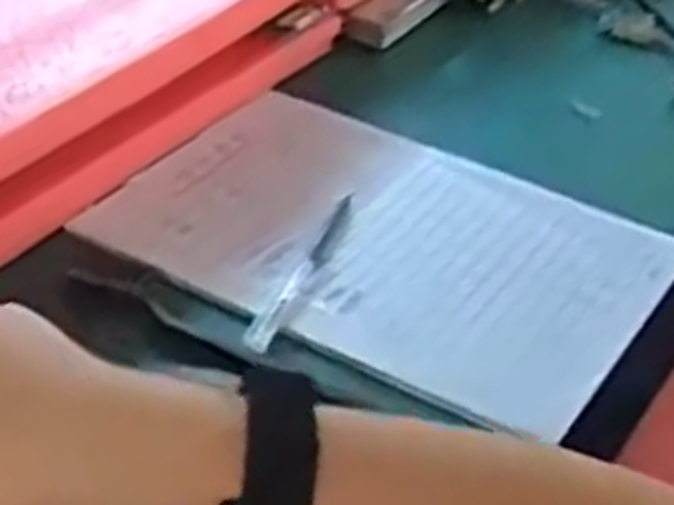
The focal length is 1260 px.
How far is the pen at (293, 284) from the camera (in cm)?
68.4
